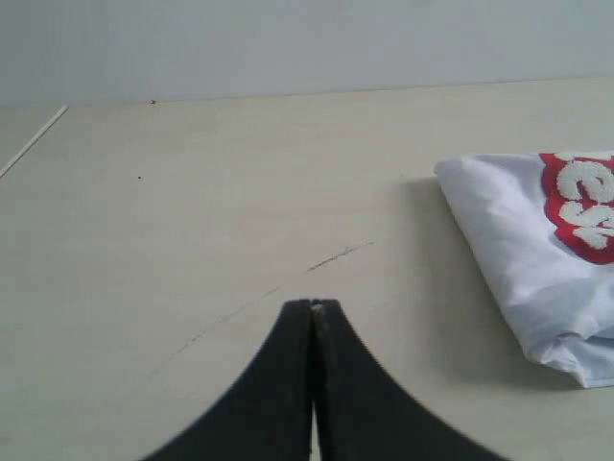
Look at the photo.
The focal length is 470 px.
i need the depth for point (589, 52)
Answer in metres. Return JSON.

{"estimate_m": 0.632}

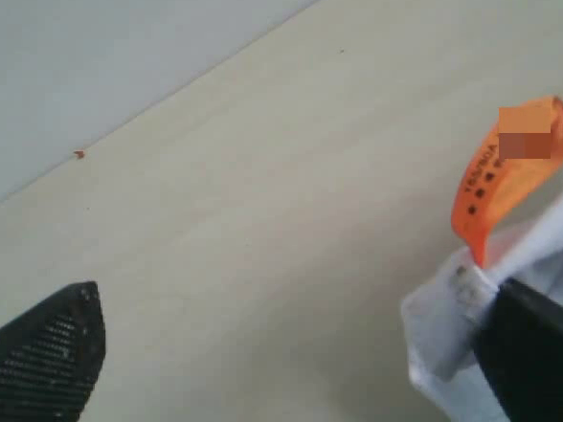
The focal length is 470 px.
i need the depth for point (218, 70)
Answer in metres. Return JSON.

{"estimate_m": 0.300}

